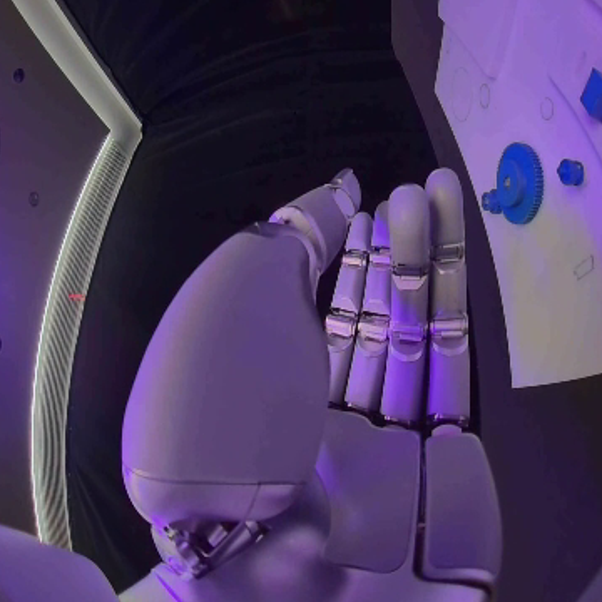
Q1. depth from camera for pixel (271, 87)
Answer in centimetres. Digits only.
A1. 101.9

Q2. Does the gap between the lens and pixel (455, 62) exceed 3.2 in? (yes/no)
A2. yes

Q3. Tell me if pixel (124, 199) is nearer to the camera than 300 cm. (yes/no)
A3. yes

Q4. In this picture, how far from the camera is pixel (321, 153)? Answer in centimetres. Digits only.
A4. 81.4

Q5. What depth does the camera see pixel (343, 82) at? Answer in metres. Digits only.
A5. 0.888

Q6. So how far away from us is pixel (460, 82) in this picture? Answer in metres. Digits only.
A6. 0.204

